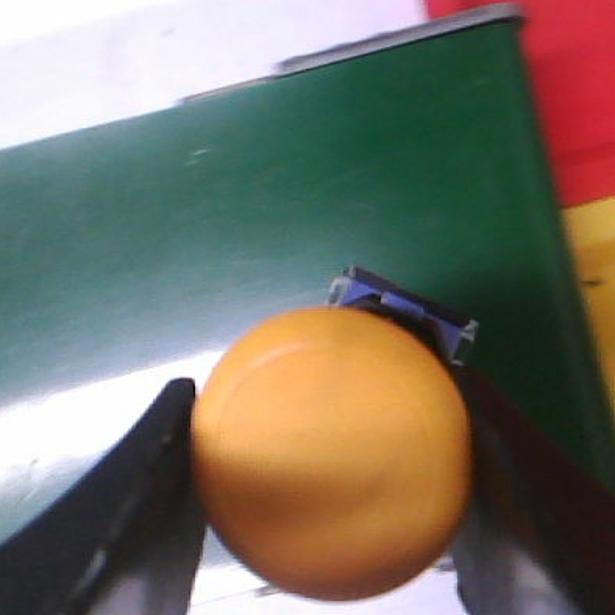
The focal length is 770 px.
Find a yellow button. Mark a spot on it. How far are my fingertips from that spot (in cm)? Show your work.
Where the fingertips would meet: pixel (333, 433), depth ≈ 11.7 cm
Yellow button: pixel (334, 436), depth ≈ 9.1 cm
Ahead = object depth − fingertip depth = 9.1 − 11.7 = -2.6 cm
Right of the fingertips ≈ -0.1 cm
Down from the fingertips ≈ -0.7 cm
Distance = √(ahead² + right² + down²) = √((-2.6)² + (-0.1)² + (-0.7)²) = 2.7 cm
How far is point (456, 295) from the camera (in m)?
0.227
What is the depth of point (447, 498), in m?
0.090
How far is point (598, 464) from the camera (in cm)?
21.5
